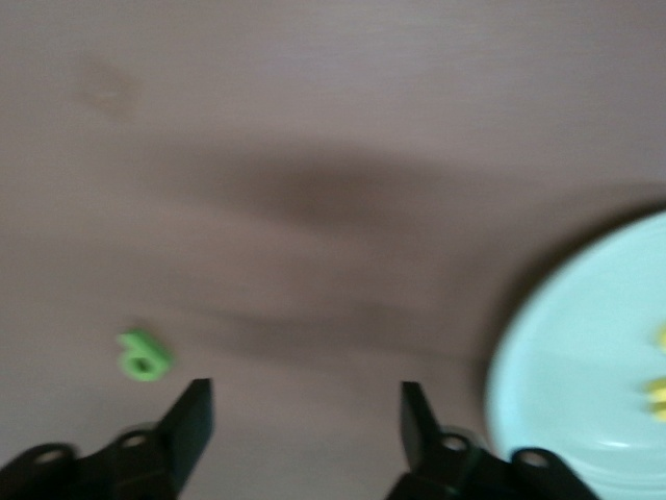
how far between the green plate at (583, 365) and point (29, 94)
321 millimetres.
What's the depth of point (29, 94) in this frame?
202 millimetres.
Give me the depth of the green plate at (583, 365).
214 millimetres.
Give me the depth of point (201, 120).
199 millimetres.
